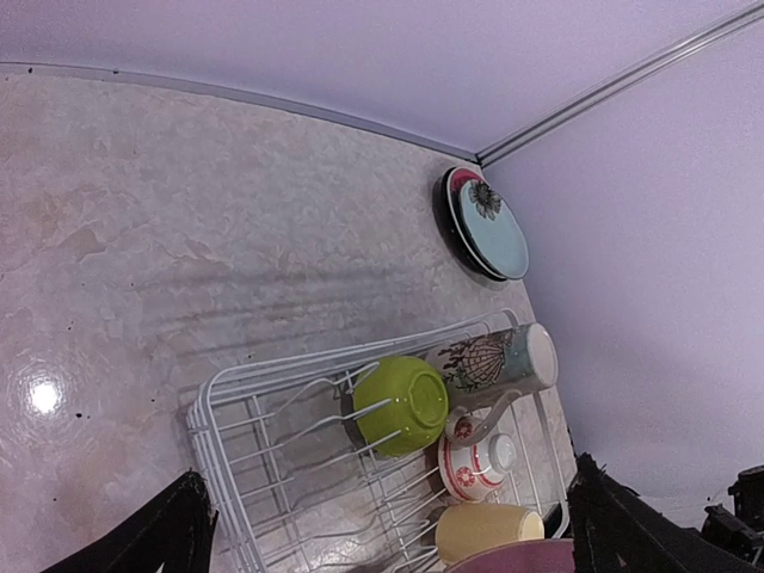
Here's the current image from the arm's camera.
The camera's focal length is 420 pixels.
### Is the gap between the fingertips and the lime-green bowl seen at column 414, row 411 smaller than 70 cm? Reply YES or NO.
YES

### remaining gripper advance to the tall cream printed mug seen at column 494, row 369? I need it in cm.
29.0 cm

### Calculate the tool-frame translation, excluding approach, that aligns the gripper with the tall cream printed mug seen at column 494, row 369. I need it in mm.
right 120 mm, down 183 mm

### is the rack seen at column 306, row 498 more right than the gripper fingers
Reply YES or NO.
NO

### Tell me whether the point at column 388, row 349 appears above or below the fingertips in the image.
above

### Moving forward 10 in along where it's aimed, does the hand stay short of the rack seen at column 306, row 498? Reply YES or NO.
NO

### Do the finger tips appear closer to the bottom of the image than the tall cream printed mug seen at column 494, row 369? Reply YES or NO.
YES

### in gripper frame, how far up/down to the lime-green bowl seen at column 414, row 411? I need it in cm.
down 19.5 cm

